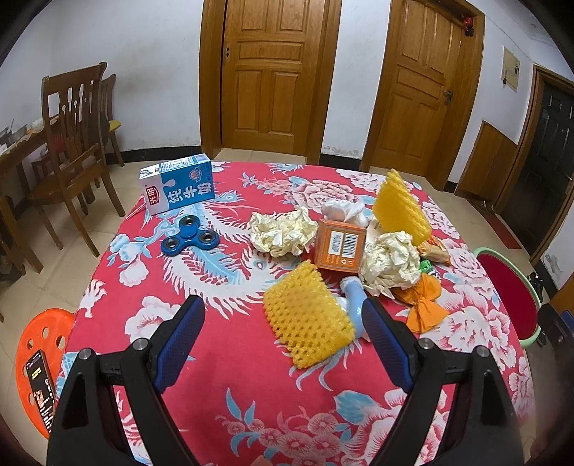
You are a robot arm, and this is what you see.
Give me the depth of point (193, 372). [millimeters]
Depth: 144 millimeters.
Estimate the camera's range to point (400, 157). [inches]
Looks like 74.8 inches.
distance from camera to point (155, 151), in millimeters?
Its depth is about 1662 millimeters.
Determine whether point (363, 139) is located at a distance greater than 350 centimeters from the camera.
Nope
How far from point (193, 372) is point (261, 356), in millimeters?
Straight line: 60 millimeters.
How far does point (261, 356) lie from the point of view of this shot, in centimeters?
About 16.5 centimeters.
